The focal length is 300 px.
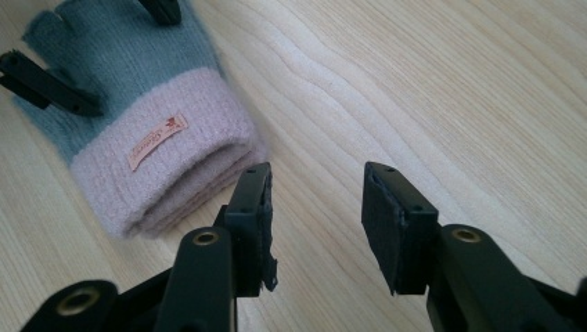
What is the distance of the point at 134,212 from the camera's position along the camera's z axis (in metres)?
0.133

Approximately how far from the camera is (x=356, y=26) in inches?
7.50

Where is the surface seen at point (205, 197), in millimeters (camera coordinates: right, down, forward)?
(-46, 16, 158)

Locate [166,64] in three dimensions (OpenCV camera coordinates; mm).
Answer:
(-71, -57, 170)

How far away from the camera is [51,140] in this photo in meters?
0.170

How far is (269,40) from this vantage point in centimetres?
19.0

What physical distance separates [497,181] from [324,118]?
9.9 centimetres

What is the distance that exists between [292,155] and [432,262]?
0.348ft

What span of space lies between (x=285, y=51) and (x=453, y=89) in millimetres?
103

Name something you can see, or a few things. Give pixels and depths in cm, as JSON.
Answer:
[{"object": "pink cuff", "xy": [166, 159], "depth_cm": 13.6}]

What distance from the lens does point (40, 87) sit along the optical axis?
5.22 inches

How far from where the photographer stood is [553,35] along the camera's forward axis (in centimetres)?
18.4

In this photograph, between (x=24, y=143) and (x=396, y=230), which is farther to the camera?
(x=24, y=143)

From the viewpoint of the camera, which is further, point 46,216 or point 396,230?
point 46,216

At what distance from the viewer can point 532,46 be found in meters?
0.182

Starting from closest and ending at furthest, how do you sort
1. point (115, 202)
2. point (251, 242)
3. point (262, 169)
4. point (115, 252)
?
point (251, 242), point (262, 169), point (115, 202), point (115, 252)

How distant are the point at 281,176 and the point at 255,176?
7.3 centimetres

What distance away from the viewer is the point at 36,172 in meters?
0.171
